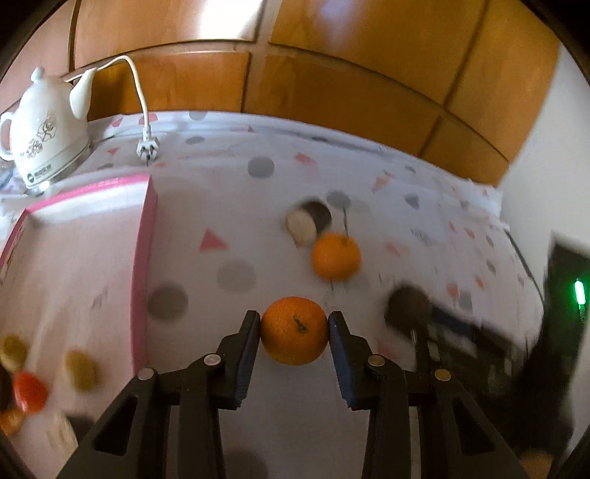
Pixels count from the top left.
The pink-edged box at (142,258) appears at a camera distance of 5.3 inches.
The spot at pixel (437,133) appears at a camera distance of 14.6 inches.
The spot at pixel (220,413) appears at a camera distance of 4.1 inches.
The spot at pixel (396,129) appears at a camera distance of 14.7 inches.
The spot at pixel (139,128) appears at a camera distance of 10.4 inches.
The spot at pixel (321,407) appears at a camera distance of 4.7 inches.
The distance between the lens and the spot at pixel (226,90) is 11.4 inches.
